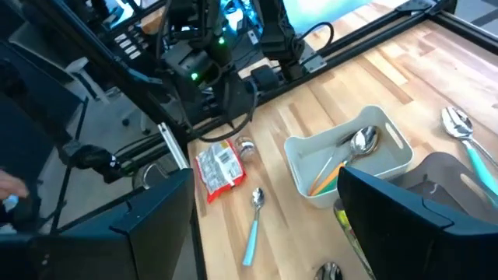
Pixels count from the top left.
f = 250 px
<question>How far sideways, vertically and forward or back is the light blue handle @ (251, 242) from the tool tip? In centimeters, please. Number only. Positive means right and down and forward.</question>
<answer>(-0.1, 30.8, 29.2)</answer>
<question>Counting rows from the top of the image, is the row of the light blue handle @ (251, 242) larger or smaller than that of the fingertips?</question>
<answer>larger</answer>
